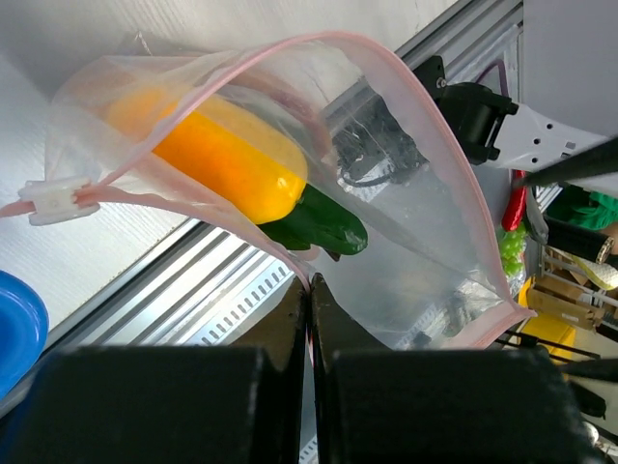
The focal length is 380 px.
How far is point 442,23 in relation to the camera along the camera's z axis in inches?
19.87

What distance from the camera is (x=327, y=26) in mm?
397

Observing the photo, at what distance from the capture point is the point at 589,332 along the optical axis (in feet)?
12.11

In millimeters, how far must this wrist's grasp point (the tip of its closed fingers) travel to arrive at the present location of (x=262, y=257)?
308

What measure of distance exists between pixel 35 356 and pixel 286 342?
8.16 inches

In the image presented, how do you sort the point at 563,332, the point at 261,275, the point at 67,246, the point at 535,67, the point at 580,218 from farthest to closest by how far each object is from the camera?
the point at 563,332 → the point at 580,218 → the point at 535,67 → the point at 261,275 → the point at 67,246

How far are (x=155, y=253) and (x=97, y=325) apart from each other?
0.09m

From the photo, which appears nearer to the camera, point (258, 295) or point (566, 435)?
point (566, 435)

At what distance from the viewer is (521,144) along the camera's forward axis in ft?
1.23

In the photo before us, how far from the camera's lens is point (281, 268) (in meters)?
0.48

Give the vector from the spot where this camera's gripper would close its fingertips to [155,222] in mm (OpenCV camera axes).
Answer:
(-144, -26, 210)

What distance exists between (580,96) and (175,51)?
2.127 ft

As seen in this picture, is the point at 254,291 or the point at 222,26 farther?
the point at 254,291

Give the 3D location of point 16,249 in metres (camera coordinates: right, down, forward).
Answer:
(-0.231, 0.015, 0.297)

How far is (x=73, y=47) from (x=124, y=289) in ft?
0.69

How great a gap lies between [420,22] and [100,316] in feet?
1.65

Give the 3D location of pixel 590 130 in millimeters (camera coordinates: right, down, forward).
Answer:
(492, -175, 645)

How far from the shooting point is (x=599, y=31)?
54.2 centimetres

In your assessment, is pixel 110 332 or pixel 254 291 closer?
pixel 110 332

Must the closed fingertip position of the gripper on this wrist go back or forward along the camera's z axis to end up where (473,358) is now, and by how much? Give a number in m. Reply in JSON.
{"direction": "back", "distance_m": 0.115}

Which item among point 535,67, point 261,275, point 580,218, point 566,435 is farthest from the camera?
point 580,218

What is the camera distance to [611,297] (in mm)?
3531

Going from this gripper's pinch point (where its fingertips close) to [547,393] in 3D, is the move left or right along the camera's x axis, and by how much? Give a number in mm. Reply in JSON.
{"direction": "right", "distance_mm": 22}

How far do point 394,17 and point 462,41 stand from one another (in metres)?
0.14

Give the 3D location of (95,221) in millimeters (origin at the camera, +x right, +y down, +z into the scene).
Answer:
(-185, -8, 326)

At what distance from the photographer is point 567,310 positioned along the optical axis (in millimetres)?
3757

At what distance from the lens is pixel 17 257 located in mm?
299
